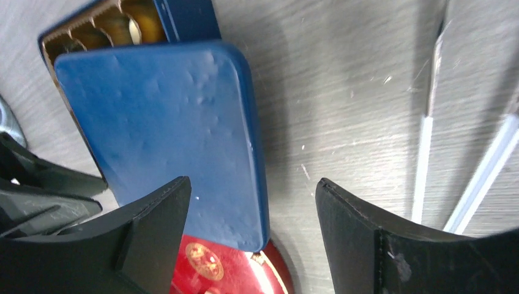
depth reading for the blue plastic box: 21.2 centimeters
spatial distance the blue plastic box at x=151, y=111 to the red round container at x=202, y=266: 28.0 centimeters
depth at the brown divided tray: 23.0 centimeters
